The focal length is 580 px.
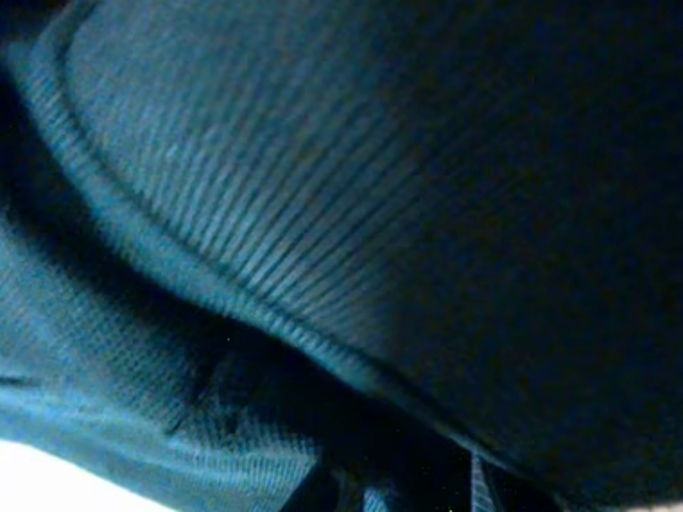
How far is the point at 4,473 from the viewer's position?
0.870 ft

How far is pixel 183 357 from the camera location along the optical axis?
4.44 inches

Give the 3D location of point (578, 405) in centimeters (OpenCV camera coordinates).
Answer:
(3.8, 2.4, 8.8)

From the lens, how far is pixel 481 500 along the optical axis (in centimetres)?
8.0

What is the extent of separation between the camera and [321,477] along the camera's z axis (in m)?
0.076

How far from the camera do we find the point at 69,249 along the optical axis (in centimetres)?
11.5

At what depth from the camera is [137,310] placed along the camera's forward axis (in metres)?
0.114

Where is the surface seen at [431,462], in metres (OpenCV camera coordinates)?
(0.016, 0.036, 0.100)

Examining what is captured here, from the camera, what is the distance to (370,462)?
10.0 centimetres

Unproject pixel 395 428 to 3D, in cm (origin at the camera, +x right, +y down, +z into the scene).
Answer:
(1.0, 3.0, 10.1)

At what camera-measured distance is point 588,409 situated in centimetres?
8.8

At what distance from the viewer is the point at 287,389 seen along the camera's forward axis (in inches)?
4.22
